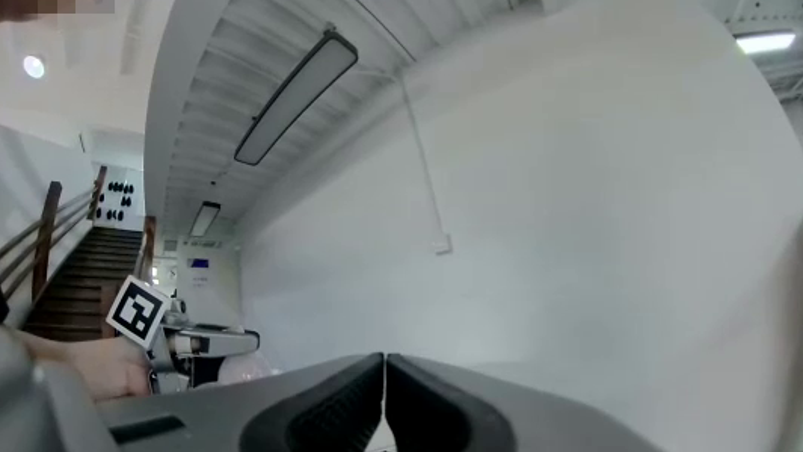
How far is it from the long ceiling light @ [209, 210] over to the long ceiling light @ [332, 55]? Roughly 213.2cm.
